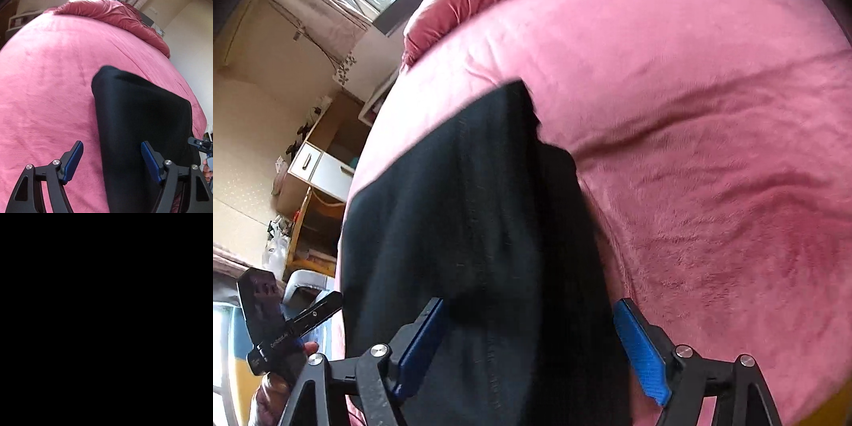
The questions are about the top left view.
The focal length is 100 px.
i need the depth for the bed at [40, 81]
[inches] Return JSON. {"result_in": 7.0}
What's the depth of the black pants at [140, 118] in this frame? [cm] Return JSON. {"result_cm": 15.1}
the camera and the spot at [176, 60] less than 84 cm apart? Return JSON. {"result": false}
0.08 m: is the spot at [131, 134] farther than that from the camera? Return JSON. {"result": true}
